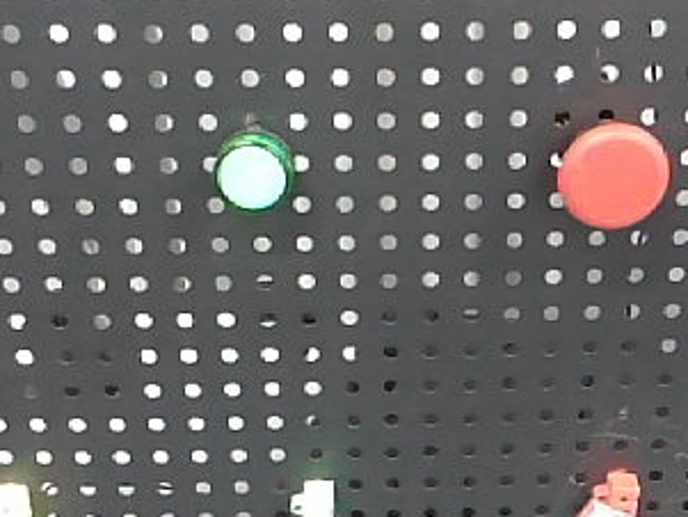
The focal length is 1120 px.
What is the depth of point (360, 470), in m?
0.469
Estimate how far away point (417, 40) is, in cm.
38.9
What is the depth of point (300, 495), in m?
0.468
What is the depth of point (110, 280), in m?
0.425
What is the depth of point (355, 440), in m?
0.461
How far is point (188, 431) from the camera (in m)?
0.455
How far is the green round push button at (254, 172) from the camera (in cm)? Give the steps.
Edges: (225, 143), (282, 200)
Real size ≈ 2.8 cm
Apparent size = √((282 - 225)² + (200 - 143)²) = 81 px
Distance = focal length · real size / apparent size = 1120 · 2.8 / 81 = 38.7 cm
